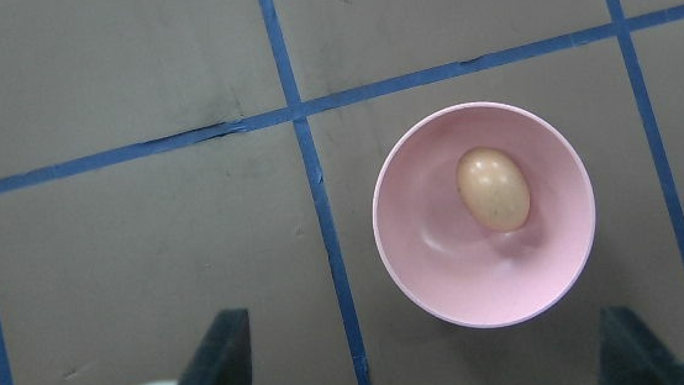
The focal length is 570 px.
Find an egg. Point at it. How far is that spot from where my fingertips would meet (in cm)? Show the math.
Where the fingertips would meet: at (420, 321), depth ≈ 16.0 cm
Egg: at (492, 183), depth ≈ 37.0 cm
Ahead = object depth - fingertip depth = 37.0 - 16.0 = 21.0 cm
Right of the fingertips ≈ 6.2 cm
Down from the fingertips ≈ -1.3 cm
Straight-line distance = sqrt(ahead^2 + right^2 + down^2) = sqrt(21.0^2 + 6.2^2 + (-1.3)^2) = 21.9 cm
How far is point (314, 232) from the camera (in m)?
0.40
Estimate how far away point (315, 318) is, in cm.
39.6
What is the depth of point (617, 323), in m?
0.14
